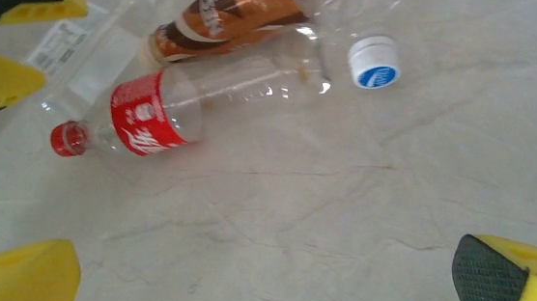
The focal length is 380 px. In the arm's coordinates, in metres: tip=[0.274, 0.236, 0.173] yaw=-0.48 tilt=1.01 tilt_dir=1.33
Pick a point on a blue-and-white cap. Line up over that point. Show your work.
Blue-and-white cap: at (373, 55)
Going straight down, the gripper lands at: (362, 295)
Gap right in the image ≈ 0.032 m
Gap up in the image ≈ 0.135 m
Image right, in the arm's axes = (cos(yaw), sin(yaw)) = (cos(-0.48), sin(-0.48)) = (0.887, -0.462)
Image up, in the arm's axes = (-sin(yaw), cos(yaw)) = (0.462, 0.887)
Move = gap right × image right + gap up × image up = 0.032 × (0.887, -0.462) + 0.135 × (0.462, 0.887) = (0.091, 0.105) m
New position = tip + move = (0.274, 0.236) + (0.091, 0.105) = (0.365, 0.341) m
Distance to move = √(0.091² + 0.105²) = 0.139 m
Lined up to begin with (within 0.02 m)? 0.139 ≥ 0.02, so no
